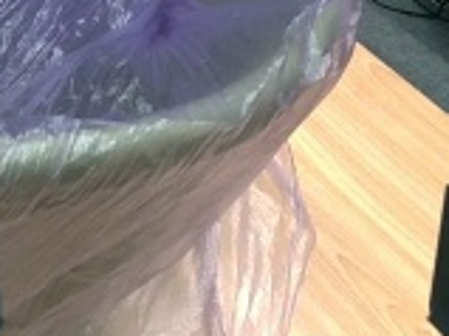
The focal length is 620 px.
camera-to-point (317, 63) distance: 14cm.
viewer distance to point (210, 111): 12cm.
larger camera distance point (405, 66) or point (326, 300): Point (405, 66).
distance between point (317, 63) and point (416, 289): 27cm.
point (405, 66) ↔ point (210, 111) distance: 165cm.
